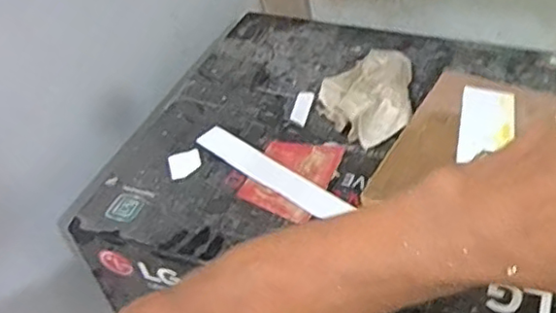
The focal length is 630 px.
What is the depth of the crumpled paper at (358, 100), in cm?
73.1
